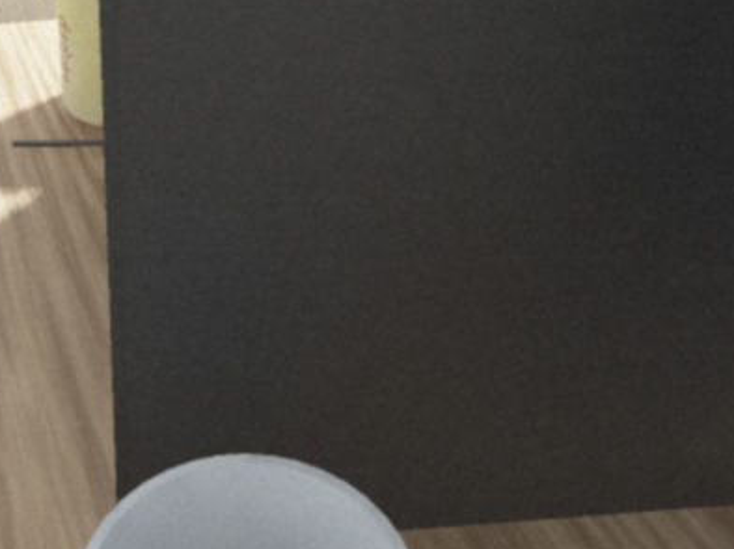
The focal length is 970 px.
<question>Tell me: the spot at [334, 289] or the spot at [595, 412], which is nearer the camera?
A: the spot at [334, 289]
B: the spot at [595, 412]</question>
<answer>A</answer>
<question>What's the depth of the spot at [602, 23] in this frame?
A: 247 mm
B: 514 mm</question>
<answer>A</answer>
<question>What's the camera's distance to the spot at [643, 19]?
A: 249 mm
B: 120 mm</question>
<answer>A</answer>
